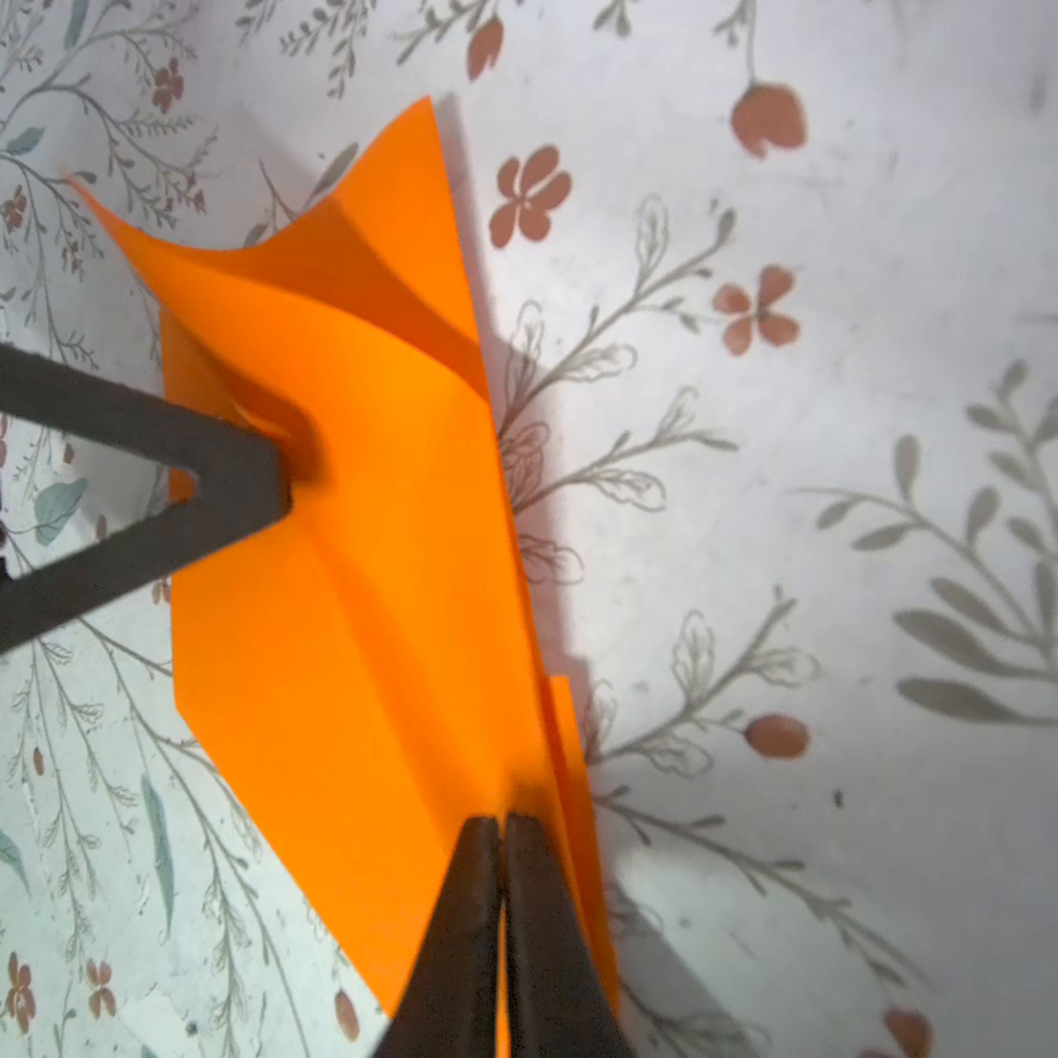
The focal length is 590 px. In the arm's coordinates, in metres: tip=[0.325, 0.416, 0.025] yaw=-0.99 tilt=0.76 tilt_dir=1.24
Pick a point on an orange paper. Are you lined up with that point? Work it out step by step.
Orange paper: at (377, 714)
Where the gripper would land if it went straight down: (516, 839)
Gap right in the picture ~ -0.028 m
Gap up in the picture ~ 0.017 m
Picture right, in the arm's axes = (cos(yaw), sin(yaw)) = (cos(-0.99), sin(-0.99)) = (0.549, -0.836)
Picture up, in the arm's axes = (-sin(yaw), cos(yaw)) = (0.836, 0.549)
Move = gap right * picture right + gap up * picture up = -0.028 * (0.549, -0.836) + 0.017 * (0.836, 0.549) = (-0.001, 0.033) m
Target = tip + move = (0.325, 0.416) + (-0.001, 0.033) = (0.324, 0.449) m
Length of the move = sqrt((-0.001)**2 + 0.033**2) = 0.033 m
Lined up (within 0.02 m)? 0.033 >= 0.02, so no
